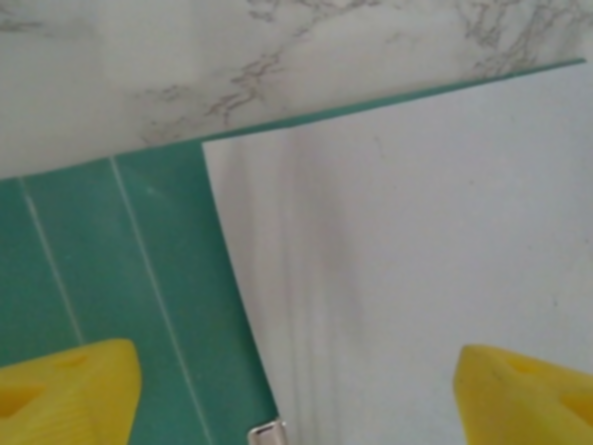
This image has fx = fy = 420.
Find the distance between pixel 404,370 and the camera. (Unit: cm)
14.2cm

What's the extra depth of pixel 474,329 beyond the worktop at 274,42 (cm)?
2.9cm

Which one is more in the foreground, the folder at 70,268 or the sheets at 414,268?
the folder

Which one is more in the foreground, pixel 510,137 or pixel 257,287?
pixel 257,287

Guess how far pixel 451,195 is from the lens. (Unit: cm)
16.1cm

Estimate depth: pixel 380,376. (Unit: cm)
13.7cm

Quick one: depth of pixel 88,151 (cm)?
10.4cm

